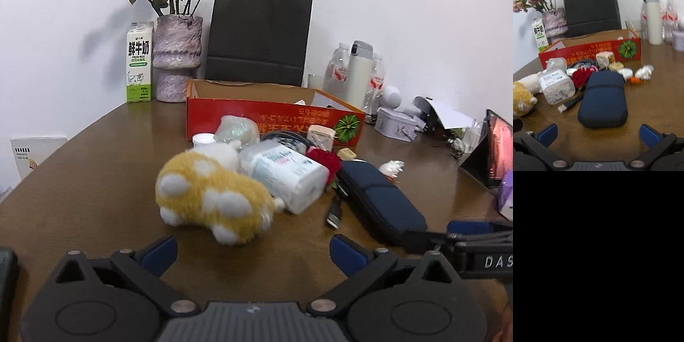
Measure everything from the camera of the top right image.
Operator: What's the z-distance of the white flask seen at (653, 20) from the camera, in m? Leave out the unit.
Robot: 0.444
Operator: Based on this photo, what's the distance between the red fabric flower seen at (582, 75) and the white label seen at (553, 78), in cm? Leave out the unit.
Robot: 5.9
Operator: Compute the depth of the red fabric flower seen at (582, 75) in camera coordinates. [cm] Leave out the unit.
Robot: 27.5
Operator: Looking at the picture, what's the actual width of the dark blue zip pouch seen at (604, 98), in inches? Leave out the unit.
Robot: 2.6
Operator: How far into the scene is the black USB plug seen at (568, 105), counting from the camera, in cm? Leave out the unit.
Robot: 23.2
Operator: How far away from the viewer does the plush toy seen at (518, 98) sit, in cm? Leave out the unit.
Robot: 21.9
